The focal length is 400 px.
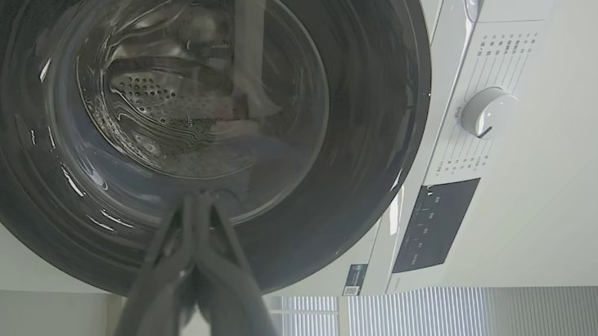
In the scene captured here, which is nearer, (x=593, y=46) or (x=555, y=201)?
(x=593, y=46)

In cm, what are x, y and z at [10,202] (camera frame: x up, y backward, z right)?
(-3.9, -39.3, -32.2)

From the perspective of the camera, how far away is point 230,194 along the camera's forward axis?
0.511m

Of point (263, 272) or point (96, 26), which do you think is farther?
point (263, 272)

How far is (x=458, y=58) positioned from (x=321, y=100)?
0.497 feet

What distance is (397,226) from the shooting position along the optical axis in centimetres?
58.2

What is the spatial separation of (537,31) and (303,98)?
25.5cm

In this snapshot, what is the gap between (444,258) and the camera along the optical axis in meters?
0.654

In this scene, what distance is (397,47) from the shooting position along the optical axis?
1.312ft

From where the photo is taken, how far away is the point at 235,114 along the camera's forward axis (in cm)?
47.8

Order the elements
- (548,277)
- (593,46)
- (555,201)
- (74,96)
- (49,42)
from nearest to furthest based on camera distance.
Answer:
(49,42) < (74,96) < (593,46) < (555,201) < (548,277)

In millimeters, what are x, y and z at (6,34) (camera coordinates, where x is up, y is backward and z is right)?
(127, -328, -272)

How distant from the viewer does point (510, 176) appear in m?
0.604

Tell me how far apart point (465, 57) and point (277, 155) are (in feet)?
0.738

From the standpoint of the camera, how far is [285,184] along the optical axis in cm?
48.8

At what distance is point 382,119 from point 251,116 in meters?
0.145

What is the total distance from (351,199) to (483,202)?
0.812 ft

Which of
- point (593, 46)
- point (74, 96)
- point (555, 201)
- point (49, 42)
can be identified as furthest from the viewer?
point (555, 201)

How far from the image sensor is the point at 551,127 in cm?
57.3

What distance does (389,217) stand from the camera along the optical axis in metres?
0.569

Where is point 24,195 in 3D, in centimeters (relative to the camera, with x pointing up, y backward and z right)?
(-3.1, -39.6, -30.5)

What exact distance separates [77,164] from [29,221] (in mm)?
85

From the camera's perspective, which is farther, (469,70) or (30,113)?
(469,70)
